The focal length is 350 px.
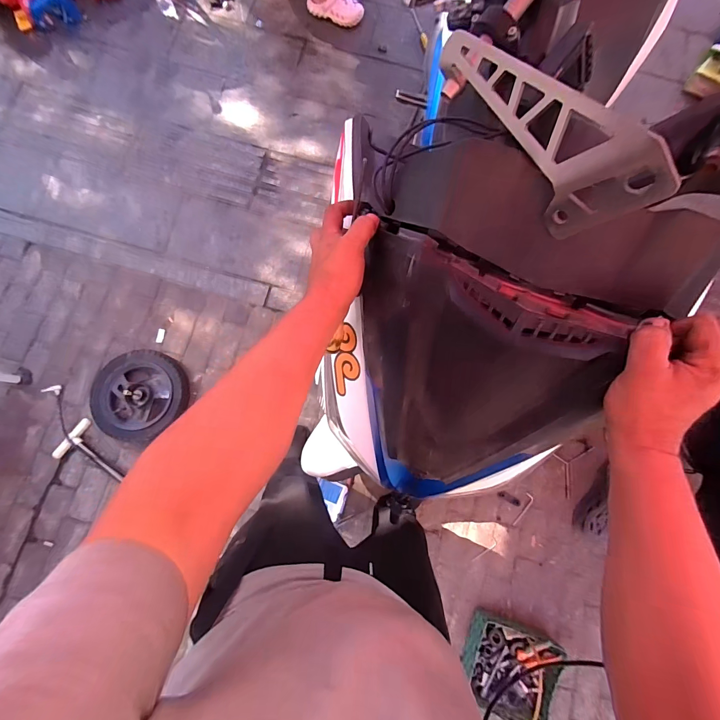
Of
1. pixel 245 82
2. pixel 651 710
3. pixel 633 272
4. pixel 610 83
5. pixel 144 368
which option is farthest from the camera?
pixel 245 82

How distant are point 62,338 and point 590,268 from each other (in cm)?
185.4

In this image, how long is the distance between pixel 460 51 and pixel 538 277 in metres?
0.254

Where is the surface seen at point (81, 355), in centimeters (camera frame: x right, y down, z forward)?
(-116.6, -1.8, 144.8)

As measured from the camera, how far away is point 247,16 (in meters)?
1.721

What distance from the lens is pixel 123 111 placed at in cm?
169.7

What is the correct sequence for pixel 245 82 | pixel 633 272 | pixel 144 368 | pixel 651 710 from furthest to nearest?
pixel 245 82 → pixel 144 368 → pixel 633 272 → pixel 651 710

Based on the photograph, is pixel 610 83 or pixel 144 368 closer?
pixel 610 83

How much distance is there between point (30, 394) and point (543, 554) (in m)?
2.224

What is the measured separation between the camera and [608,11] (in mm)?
773

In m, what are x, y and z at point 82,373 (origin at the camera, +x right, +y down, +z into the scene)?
(-1.148, 0.054, 1.432)

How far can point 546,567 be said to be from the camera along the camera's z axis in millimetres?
1416

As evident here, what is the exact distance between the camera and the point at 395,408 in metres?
0.494

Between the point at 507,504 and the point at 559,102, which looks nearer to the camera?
the point at 559,102

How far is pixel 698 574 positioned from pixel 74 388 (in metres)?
1.857

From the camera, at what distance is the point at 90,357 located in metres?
1.448

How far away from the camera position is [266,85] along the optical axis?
1679 mm

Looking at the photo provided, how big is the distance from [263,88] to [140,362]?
1422 millimetres

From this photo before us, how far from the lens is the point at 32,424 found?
1401 mm

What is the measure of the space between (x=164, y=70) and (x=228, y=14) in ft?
1.396

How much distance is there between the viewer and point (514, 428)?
418 mm

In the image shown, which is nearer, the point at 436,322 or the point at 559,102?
the point at 559,102

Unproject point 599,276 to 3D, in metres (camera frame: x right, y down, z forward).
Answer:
(0.242, -0.085, 0.350)
